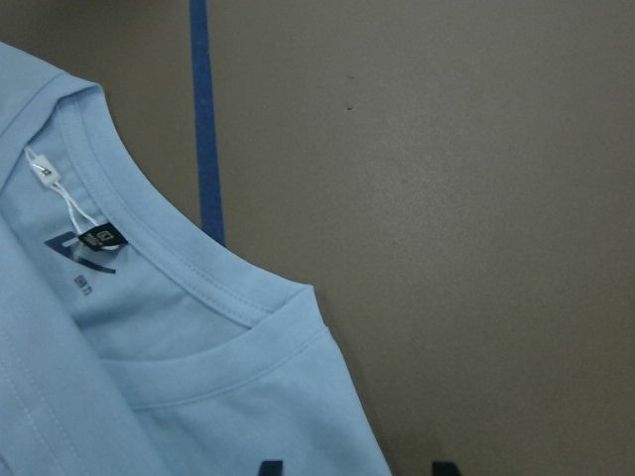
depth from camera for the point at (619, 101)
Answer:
0.232 meters
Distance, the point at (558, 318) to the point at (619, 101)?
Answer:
0.126 meters
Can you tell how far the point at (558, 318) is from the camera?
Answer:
0.185 meters
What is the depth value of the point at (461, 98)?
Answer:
0.236 meters
